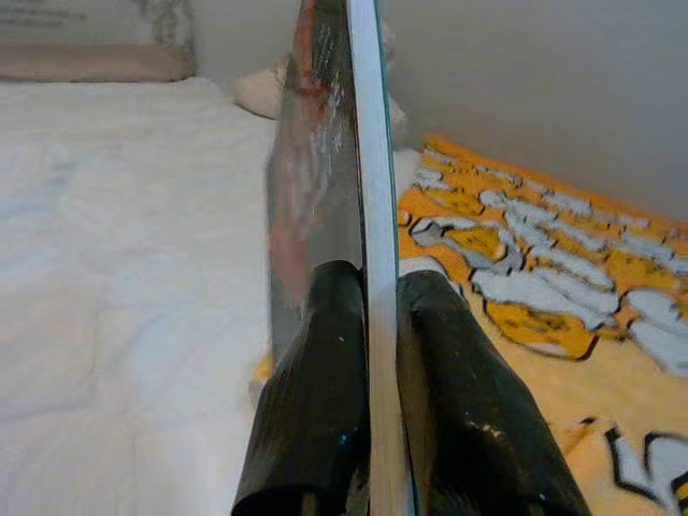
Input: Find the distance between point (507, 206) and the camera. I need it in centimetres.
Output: I'd say 88.9 centimetres.
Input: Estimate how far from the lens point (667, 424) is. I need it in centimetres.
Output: Maybe 39.3 centimetres.
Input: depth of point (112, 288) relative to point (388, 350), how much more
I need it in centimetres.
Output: Point (112, 288) sits 30.2 centimetres further back.
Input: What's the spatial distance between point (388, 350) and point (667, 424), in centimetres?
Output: roughly 44.0 centimetres
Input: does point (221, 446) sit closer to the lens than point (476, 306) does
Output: yes
